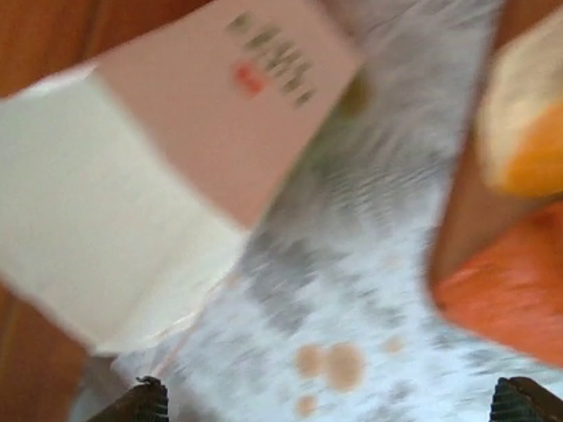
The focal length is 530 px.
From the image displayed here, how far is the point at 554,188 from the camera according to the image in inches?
12.15

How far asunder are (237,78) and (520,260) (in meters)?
0.21

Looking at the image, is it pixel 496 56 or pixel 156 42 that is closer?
pixel 156 42

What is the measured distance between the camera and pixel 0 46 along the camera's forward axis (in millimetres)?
637

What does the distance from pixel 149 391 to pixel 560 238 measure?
0.27m

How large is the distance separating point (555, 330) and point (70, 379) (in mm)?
697

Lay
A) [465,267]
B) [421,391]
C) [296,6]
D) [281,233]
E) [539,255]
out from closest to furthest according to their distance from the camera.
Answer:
[539,255], [465,267], [421,391], [296,6], [281,233]

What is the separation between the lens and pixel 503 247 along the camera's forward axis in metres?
0.31

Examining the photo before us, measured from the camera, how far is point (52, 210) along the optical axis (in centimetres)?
32.3

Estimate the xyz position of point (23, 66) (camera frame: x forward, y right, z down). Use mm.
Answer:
(654, -303, -171)

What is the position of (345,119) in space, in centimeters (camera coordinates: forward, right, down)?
(48.8, 5.9, -8.4)

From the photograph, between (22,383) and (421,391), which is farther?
(22,383)

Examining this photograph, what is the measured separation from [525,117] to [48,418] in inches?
29.65

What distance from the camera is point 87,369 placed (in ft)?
2.52

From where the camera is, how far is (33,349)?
731 mm

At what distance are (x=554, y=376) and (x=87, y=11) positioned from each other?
652 mm

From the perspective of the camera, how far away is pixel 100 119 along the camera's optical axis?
278mm

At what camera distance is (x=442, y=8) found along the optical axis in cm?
43.1

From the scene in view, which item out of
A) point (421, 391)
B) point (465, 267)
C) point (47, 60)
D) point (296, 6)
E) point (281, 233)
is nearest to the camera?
point (465, 267)

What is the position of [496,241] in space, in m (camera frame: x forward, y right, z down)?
(0.317, 0.132, 0.019)

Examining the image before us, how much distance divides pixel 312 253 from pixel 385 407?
0.15m

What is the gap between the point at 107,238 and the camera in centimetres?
32.4

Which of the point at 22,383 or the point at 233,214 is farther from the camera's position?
the point at 22,383
